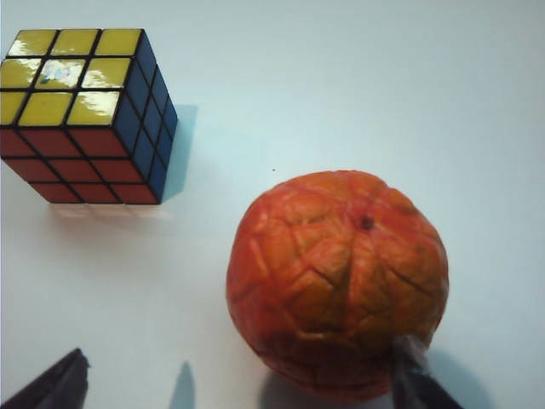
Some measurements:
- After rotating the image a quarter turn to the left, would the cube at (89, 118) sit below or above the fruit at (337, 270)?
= below
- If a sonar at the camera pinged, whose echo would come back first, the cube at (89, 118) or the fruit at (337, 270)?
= the fruit
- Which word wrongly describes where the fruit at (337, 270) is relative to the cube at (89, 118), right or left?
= left
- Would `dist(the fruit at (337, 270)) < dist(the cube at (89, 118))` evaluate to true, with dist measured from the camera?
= yes
